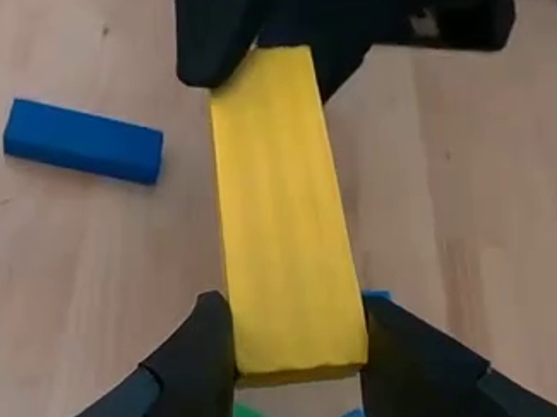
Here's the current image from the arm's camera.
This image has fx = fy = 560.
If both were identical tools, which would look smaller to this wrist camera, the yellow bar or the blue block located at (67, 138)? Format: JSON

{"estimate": "the blue block"}

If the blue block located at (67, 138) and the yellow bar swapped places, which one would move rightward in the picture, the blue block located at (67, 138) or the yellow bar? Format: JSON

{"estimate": "the blue block"}

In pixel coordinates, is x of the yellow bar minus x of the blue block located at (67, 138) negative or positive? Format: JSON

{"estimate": "positive"}

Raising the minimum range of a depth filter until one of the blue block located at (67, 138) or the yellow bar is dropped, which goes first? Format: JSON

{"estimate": "the yellow bar"}

